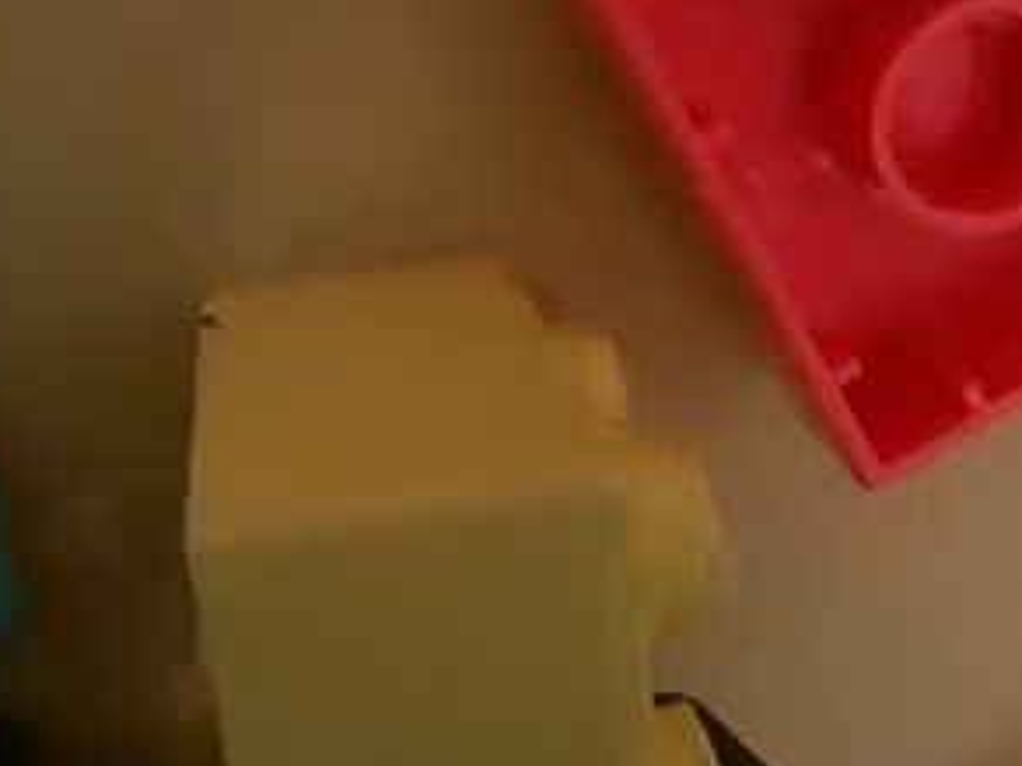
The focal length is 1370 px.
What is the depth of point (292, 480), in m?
0.063
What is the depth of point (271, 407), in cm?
7.0
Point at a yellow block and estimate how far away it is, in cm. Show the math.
Position in the image: (442, 554)
Endpoints: (218, 704), (648, 682)
Size in the image = sqrt((648 - 218)**2 + (704 - 682)**2) = 431 px
Physical size ~ 2.0 cm
Distance = focal length * physical size / size in the image = 1370 * 2.0 / 431 = 6.4 cm
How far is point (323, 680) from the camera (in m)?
0.062
